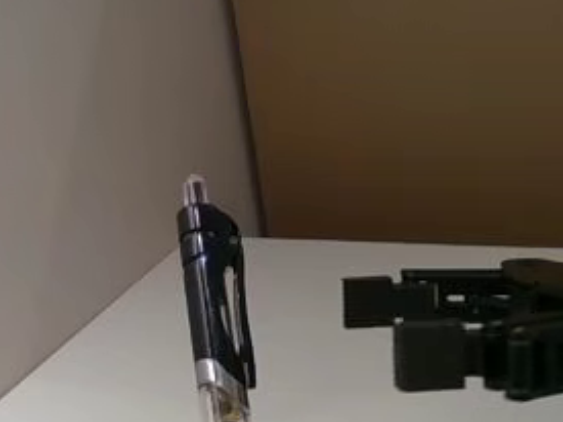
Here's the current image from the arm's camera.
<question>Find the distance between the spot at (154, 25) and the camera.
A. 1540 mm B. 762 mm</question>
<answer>B.</answer>
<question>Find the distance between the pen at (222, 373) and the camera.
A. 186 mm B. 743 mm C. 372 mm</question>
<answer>A.</answer>
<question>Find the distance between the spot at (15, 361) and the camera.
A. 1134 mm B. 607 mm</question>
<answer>B.</answer>
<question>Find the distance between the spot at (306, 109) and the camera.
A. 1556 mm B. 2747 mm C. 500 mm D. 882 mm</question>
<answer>D.</answer>
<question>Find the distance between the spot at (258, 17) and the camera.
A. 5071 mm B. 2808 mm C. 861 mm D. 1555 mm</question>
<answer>C.</answer>
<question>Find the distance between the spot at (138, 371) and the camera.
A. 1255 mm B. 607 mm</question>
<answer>B.</answer>
